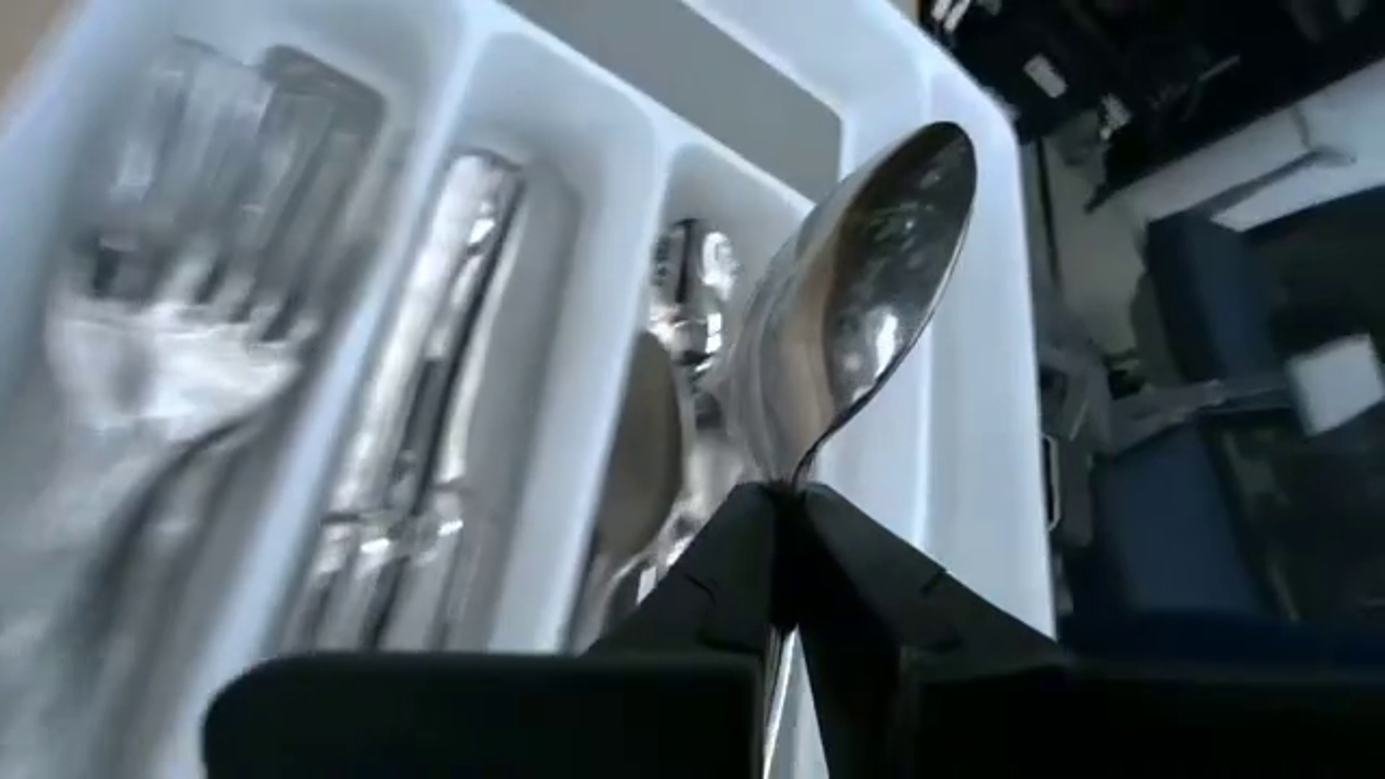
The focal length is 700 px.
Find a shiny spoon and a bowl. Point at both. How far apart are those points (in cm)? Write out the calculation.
Shiny spoon: at (866, 260), depth ≈ 10.9 cm
Bowl: at (877, 217), depth ≈ 11.1 cm
Difference in the image plane ≈ 0.8 cm
Depth difference = 11.1 - 10.9 = 0.2 cm
Straight-line distance = √(difference in the image plane² + depth difference²) = √(0.8² + 0.2²) = 0.8 cm
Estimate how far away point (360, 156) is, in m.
0.20
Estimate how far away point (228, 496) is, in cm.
14.0
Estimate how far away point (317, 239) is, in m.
0.18
